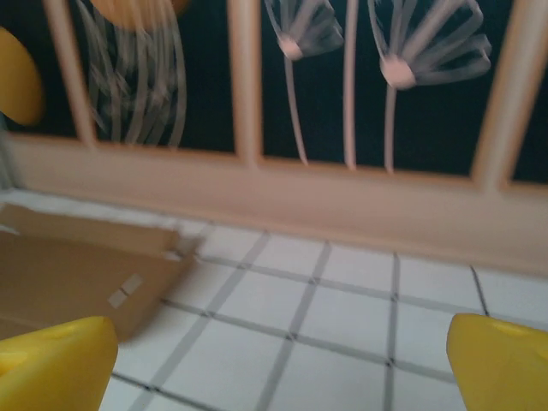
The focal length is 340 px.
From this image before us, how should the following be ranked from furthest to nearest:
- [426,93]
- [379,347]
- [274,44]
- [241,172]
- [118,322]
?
[241,172]
[274,44]
[426,93]
[118,322]
[379,347]

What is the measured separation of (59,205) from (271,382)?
57.9 cm

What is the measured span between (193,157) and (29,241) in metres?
0.293

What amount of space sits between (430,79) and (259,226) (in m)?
0.339

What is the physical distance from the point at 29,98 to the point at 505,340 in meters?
0.849

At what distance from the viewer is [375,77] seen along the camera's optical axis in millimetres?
446

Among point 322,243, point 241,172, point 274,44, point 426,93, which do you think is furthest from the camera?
point 241,172

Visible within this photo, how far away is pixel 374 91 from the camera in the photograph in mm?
453

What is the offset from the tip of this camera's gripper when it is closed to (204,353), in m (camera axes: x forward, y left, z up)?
(0.244, 0.072, -0.110)

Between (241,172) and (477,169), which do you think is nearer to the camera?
(477,169)

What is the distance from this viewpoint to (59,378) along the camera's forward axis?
71mm

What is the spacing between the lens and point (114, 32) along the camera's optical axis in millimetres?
550

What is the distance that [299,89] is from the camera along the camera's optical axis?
1.593 feet

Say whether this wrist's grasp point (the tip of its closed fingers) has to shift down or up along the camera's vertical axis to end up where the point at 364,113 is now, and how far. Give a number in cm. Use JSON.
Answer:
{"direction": "up", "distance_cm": 16.7}

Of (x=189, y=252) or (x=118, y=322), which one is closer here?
(x=118, y=322)

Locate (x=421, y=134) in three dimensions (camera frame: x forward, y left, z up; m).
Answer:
(0.455, -0.200, 0.100)

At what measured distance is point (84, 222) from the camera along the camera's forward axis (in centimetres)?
54.7

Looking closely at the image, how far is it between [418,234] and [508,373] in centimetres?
47.0

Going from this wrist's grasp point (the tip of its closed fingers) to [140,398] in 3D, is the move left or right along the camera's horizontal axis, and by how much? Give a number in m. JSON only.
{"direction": "left", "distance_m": 0.118}

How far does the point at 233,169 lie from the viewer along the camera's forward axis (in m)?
0.576

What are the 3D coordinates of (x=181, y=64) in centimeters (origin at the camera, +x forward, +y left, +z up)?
(53.3, 14.7, 22.9)

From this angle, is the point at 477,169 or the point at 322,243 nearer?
the point at 477,169

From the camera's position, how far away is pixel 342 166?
1.673 feet

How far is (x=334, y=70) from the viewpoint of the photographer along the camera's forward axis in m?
0.460

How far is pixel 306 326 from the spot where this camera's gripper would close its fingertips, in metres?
0.291

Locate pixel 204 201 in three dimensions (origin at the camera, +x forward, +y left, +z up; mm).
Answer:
(624, 128, 14)

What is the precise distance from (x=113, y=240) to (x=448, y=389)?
1.567 feet
